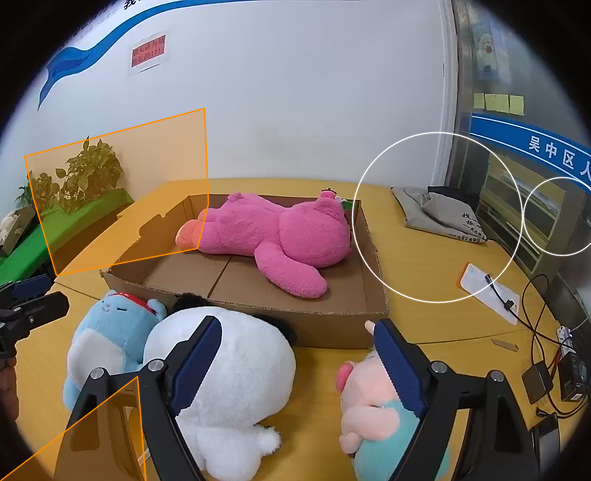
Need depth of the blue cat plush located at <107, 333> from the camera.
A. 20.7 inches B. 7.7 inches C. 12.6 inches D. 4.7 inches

B

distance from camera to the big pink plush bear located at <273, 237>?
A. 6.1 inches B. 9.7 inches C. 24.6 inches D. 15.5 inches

D

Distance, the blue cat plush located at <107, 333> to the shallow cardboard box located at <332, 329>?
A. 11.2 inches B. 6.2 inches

A

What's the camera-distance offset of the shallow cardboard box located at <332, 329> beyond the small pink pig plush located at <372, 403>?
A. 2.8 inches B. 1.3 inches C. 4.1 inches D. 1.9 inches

C

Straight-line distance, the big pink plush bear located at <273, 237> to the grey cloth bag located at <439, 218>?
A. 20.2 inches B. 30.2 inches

A

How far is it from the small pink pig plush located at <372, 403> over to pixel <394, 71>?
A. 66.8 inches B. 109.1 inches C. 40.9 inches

C

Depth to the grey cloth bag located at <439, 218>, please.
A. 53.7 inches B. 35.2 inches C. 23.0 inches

C

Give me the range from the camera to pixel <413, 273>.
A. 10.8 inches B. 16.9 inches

B

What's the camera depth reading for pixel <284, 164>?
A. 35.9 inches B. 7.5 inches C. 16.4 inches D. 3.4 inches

A

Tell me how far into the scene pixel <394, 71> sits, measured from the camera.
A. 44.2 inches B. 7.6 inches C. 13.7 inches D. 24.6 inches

D

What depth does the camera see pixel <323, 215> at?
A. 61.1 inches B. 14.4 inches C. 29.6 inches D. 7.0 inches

B

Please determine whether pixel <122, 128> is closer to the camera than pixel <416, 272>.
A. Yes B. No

B

